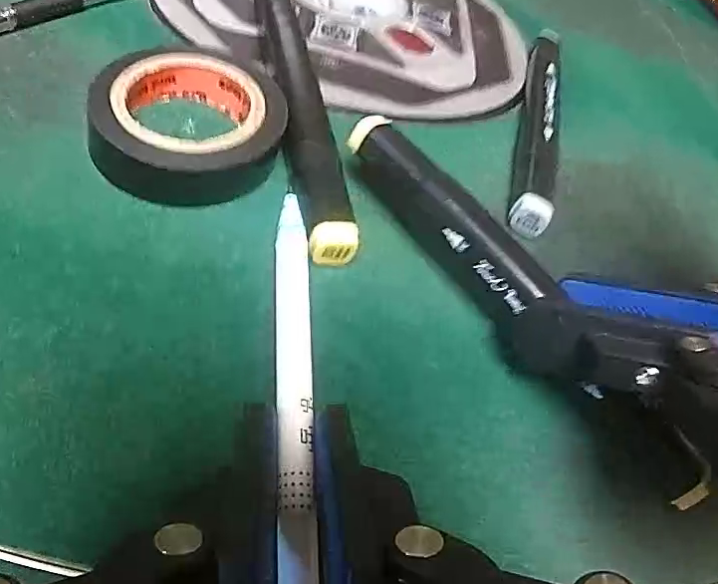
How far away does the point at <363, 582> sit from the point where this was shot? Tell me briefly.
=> Roughly 0.08 metres from the viewpoint.
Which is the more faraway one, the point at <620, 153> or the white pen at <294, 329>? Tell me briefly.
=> The farther one is the point at <620, 153>.
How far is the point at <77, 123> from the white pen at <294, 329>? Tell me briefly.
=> It comes to 0.10 metres.
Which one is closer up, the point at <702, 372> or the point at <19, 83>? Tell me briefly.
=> The point at <702, 372> is closer.
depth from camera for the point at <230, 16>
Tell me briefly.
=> Estimated at 0.24 metres.
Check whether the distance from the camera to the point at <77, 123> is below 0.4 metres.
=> Yes
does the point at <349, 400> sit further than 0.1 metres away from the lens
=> Yes
